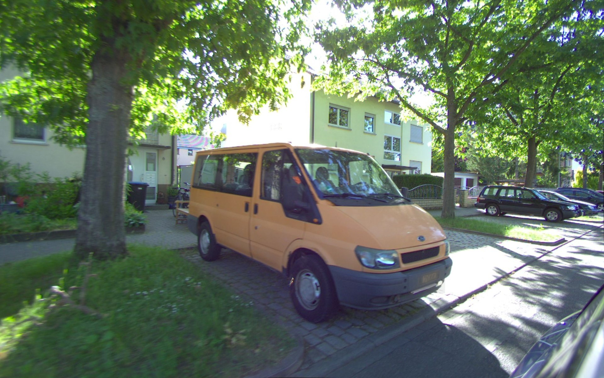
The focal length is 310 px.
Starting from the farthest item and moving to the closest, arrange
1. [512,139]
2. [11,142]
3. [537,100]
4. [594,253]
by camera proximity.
[512,139] → [537,100] → [11,142] → [594,253]

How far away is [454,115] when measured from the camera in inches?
461

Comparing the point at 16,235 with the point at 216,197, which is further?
the point at 16,235

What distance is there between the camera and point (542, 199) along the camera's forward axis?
15.0 meters

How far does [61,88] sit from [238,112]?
3057 mm

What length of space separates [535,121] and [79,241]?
19.2 meters

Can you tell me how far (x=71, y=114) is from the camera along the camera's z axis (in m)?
5.05

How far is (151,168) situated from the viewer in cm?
1262

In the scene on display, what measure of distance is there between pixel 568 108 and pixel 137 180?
20.5 m

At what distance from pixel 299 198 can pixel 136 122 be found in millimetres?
4890

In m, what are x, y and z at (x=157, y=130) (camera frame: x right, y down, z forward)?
(-3.34, -1.26, 7.45)

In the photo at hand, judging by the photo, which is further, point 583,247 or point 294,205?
point 583,247

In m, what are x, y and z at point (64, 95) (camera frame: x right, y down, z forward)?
(-3.97, -1.47, 5.30)

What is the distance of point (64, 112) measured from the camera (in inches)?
191

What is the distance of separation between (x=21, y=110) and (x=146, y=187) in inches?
301

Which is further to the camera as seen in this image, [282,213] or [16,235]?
[16,235]

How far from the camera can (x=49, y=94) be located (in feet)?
18.3

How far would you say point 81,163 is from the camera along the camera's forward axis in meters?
11.0

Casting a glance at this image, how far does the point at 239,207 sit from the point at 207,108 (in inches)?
96.5

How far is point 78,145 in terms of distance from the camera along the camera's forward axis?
1102cm

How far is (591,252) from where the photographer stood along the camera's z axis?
24.6ft

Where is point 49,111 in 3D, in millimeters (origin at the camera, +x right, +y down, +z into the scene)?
(-3891, -1119, 4891)

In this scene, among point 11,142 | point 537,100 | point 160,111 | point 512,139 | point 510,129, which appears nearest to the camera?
point 160,111
